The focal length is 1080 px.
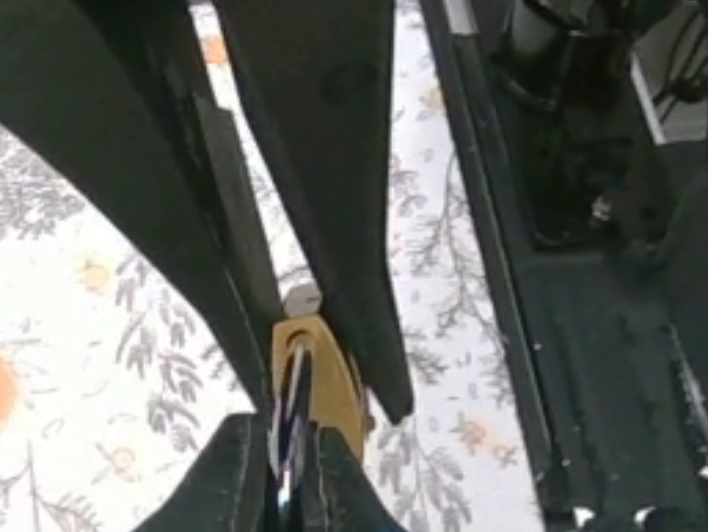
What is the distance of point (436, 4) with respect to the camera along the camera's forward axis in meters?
0.57

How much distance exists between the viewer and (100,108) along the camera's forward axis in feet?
0.41

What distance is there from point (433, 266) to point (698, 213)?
127 millimetres

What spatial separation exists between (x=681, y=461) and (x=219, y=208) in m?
0.35

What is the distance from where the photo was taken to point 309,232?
0.508ft

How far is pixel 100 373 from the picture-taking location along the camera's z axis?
18.26 inches

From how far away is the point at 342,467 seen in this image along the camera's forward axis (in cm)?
12.2

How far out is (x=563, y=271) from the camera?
0.49 m

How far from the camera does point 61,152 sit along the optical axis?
0.433 feet

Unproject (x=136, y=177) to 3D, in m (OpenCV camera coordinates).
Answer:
(-0.028, -0.011, 0.140)

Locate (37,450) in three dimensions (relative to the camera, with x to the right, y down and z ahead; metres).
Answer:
(-0.133, 0.078, 0.445)

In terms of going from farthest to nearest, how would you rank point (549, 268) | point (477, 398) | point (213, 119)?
point (549, 268) → point (477, 398) → point (213, 119)

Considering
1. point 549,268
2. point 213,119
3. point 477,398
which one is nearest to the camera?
point 213,119

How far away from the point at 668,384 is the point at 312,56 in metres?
0.38

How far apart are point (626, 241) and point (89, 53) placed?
0.41m

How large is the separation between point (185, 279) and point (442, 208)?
1.177 feet

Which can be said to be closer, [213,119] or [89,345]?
[213,119]

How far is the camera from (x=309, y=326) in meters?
0.17

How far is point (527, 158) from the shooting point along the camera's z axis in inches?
20.36

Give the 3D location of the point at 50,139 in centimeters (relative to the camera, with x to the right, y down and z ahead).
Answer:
(-3.6, -1.5, 12.9)

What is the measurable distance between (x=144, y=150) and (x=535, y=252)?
380mm

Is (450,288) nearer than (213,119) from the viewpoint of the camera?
No
